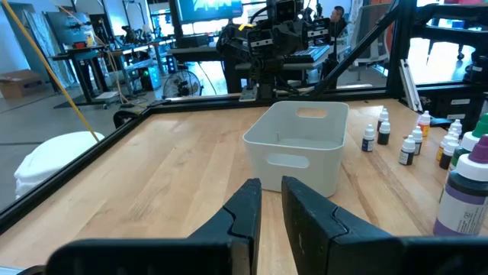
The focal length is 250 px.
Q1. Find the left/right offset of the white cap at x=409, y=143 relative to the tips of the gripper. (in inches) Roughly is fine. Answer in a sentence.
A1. The left-right offset of the white cap at x=409, y=143 with respect to the end effector is 10 inches right.

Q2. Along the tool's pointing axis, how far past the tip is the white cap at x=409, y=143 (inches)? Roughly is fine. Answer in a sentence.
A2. The forward distance from the fingertips along the gripper's axis to the white cap at x=409, y=143 is 11 inches.

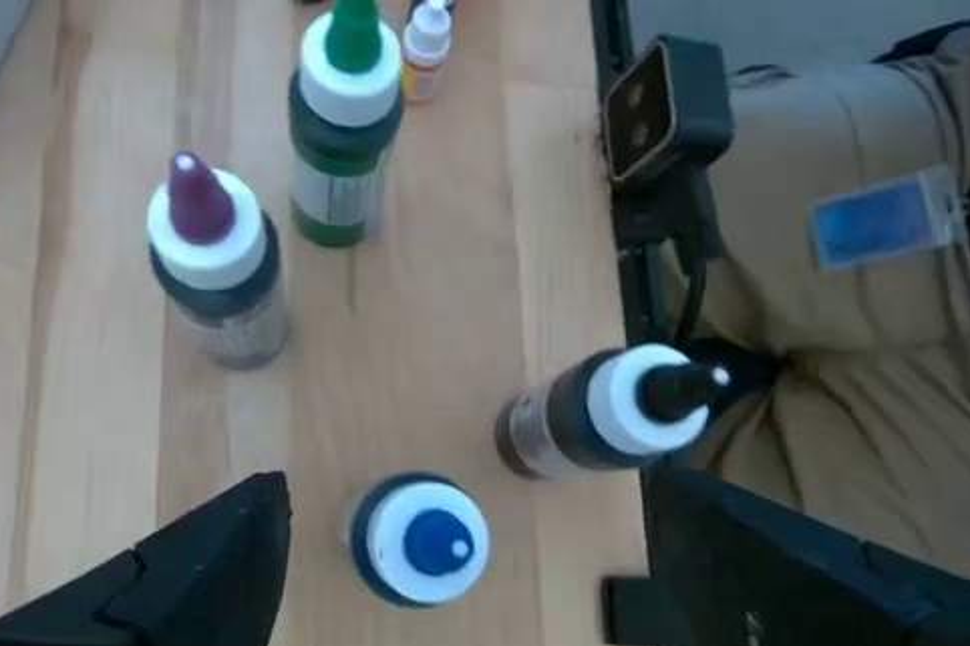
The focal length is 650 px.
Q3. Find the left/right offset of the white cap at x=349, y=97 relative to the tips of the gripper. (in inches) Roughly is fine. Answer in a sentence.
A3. The left-right offset of the white cap at x=349, y=97 with respect to the end effector is 1 inch left.

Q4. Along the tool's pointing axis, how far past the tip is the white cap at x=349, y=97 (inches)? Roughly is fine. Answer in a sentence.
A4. The forward distance from the fingertips along the gripper's axis to the white cap at x=349, y=97 is 4 inches.

